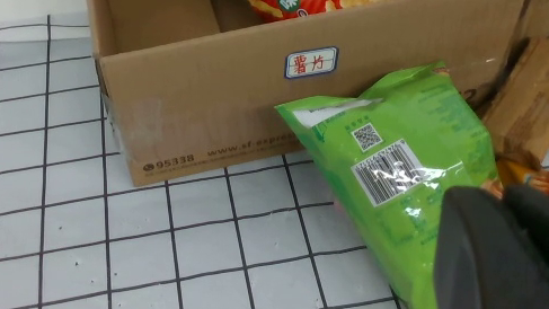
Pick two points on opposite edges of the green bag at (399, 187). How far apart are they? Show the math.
Real span ≈ 10.2 cm
Edges: (352, 219), (487, 131)
Apparent span = √((487 − 352)² + (219 − 131)²) = 161 px
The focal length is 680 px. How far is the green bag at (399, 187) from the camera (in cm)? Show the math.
Distance = focal length × real span / apparent span = 680 × 10.2 / 161 = 43.1 cm
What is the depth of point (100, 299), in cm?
48.1
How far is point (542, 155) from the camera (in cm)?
49.0
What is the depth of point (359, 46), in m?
0.477
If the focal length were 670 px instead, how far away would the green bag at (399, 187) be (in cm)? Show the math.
Distance = focal length × real span / apparent span = 670 × 10.2 / 161 = 42.4 cm
